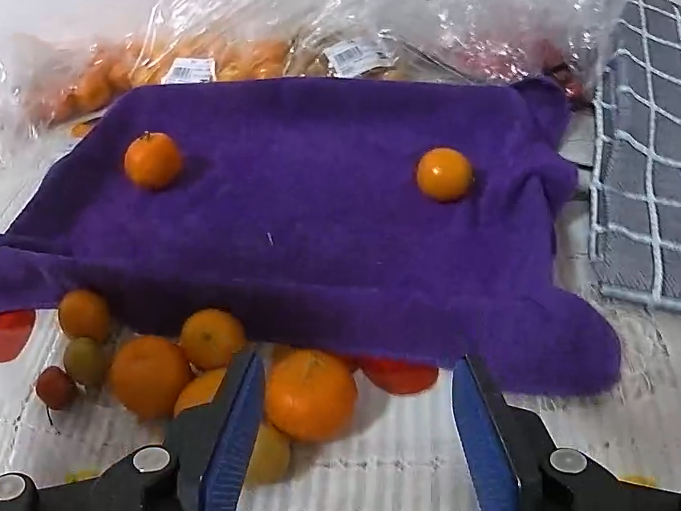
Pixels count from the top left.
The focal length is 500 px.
In the real world, how wide is the small smooth orange at column 443, row 173, in cm? Return JSON. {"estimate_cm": 3.5}
What depth does the camera see the small smooth orange at column 443, row 173 at, in cm? Return JSON. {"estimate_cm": 29.4}
